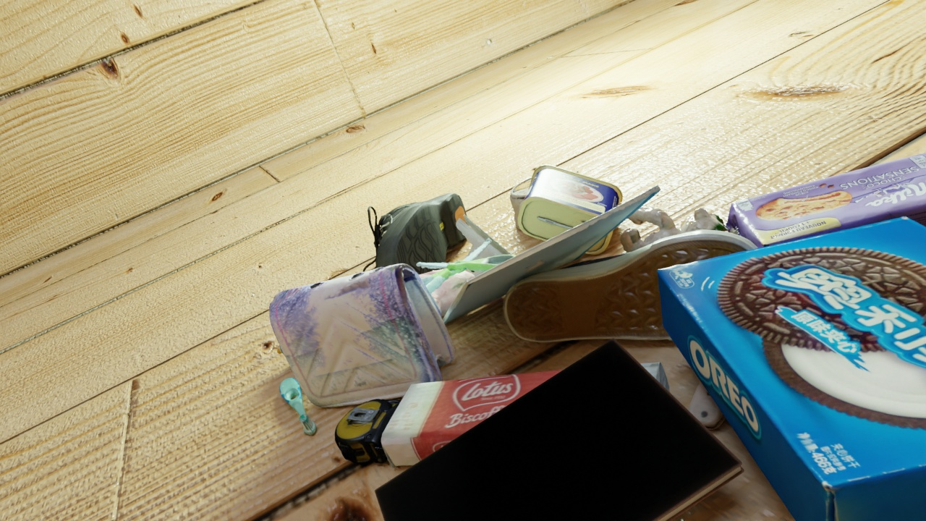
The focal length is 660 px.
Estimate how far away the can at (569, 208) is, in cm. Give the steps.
Edges: (511, 202), (612, 233)
Actual size across the view: about 12.8 cm
Size in the image = sqrt((612 - 511)^2 + (233 - 202)^2) = 106 px
Distance = focal length * actual size / size in the image = 660 * 12.8 / 106 = 79.7 cm
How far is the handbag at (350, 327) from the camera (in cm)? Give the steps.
Edges: (284, 355), (442, 318)
Actual size across the view: about 16.1 cm
Size in the image = sqrt((442 - 284)^2 + (355 - 318)^2) = 162 px
Distance = focal length * actual size / size in the image = 660 * 16.1 / 162 = 65.6 cm
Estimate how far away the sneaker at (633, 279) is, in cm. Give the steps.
Edges: (505, 319), (757, 247)
Actual size across the view: about 24.0 cm
Size in the image = sqrt((757 - 505)^2 + (319 - 247)^2) = 262 px
Distance = focal length * actual size / size in the image = 660 * 24.0 / 262 = 60.5 cm
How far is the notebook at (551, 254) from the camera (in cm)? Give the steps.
Edges: (443, 320), (659, 189)
Actual size across the view: about 24.5 cm
Size in the image = sqrt((659 - 443)^2 + (320 - 189)^2) = 253 px
Distance = focal length * actual size / size in the image = 660 * 24.5 / 253 = 63.9 cm
